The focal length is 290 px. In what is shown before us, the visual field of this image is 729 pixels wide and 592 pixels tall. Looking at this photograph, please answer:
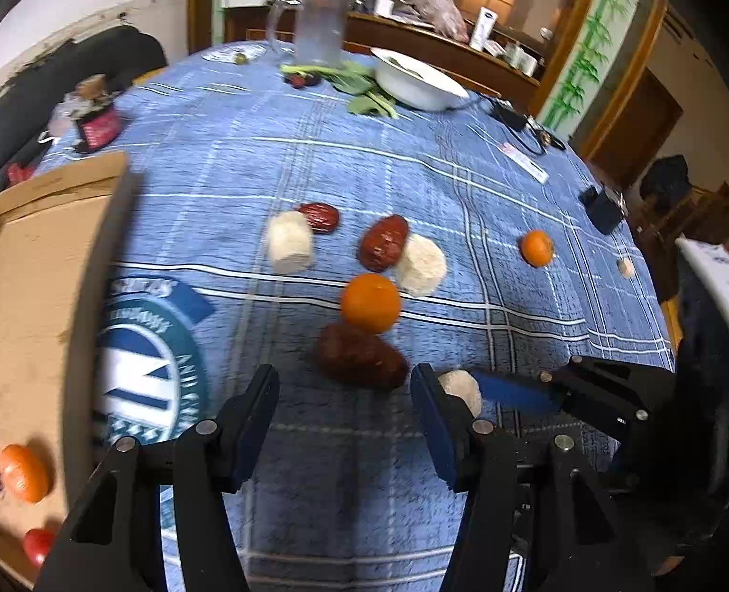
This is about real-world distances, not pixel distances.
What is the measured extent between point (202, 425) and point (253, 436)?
0.02m

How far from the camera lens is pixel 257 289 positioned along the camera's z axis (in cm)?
16.2

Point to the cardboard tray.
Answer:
[32, 287]

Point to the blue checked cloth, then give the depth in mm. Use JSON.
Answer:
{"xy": [359, 141], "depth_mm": 262}

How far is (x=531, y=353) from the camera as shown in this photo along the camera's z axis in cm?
18.3

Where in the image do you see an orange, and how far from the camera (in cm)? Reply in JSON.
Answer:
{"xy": [371, 303], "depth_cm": 14.9}

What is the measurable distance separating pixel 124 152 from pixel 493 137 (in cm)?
46.8

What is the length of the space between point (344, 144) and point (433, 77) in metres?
0.26

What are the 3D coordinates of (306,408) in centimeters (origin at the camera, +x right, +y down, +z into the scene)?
(-2.8, 5.6, 13.5)

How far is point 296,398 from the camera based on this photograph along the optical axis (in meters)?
0.14

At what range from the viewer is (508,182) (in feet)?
0.99

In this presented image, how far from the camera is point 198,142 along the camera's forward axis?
0.22 m

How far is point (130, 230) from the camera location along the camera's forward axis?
0.16 meters

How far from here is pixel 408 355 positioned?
162mm

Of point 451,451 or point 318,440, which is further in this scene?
point 318,440

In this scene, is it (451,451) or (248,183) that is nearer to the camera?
(451,451)

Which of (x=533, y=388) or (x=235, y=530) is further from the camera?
(x=533, y=388)

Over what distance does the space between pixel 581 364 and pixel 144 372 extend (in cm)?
24.0

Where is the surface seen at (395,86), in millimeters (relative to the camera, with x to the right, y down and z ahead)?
(46, -276, 314)

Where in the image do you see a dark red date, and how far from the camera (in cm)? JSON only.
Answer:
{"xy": [359, 356], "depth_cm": 13.0}

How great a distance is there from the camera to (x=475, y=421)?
0.260 ft
